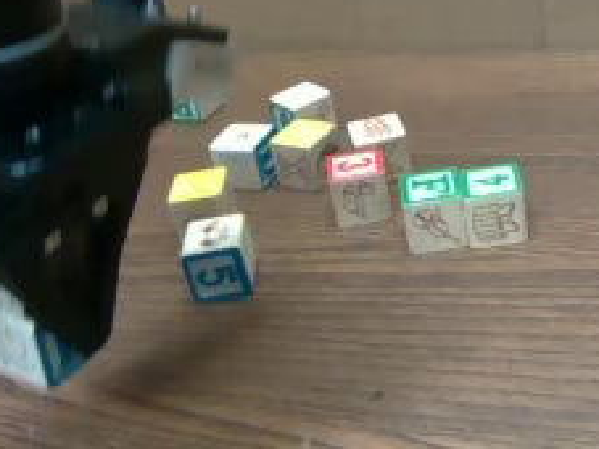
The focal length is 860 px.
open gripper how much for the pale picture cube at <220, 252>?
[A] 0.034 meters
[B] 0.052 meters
[A]
